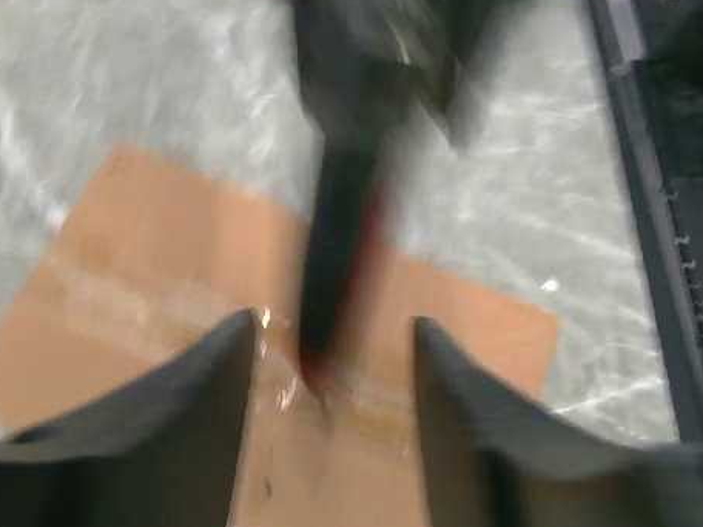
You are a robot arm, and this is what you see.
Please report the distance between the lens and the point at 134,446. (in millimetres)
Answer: 72 mm
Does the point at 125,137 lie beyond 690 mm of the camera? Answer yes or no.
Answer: No
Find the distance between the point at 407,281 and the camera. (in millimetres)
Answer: 326 mm
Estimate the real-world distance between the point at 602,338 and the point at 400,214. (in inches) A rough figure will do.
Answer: 7 in
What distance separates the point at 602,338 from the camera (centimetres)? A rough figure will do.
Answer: 43 cm
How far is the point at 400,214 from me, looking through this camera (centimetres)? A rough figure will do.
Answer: 46 cm
